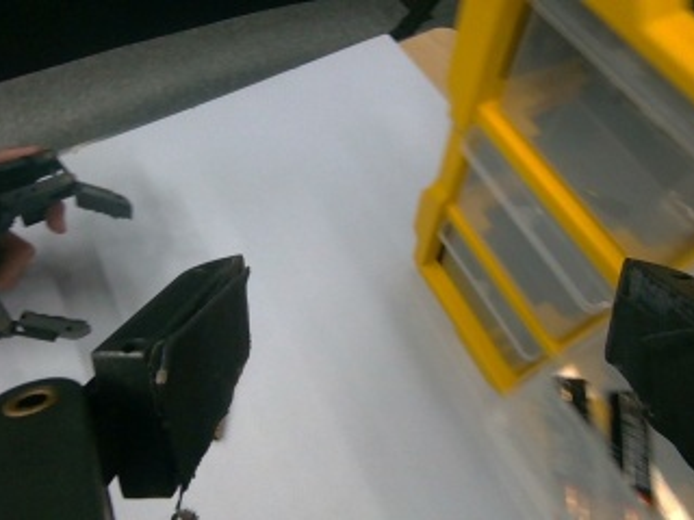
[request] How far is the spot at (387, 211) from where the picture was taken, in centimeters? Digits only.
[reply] 46.5
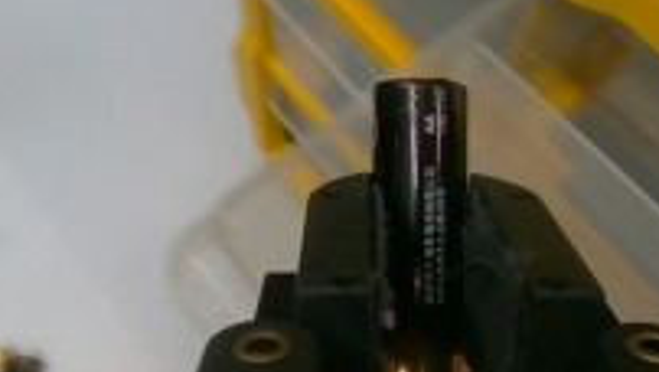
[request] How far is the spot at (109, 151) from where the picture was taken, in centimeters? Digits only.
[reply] 46.5
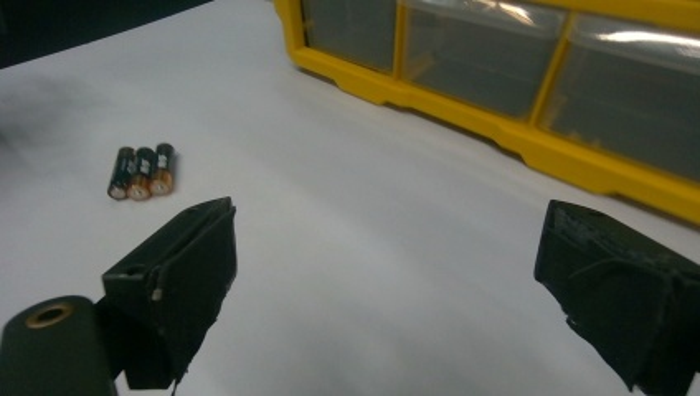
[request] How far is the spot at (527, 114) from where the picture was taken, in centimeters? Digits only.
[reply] 26.1
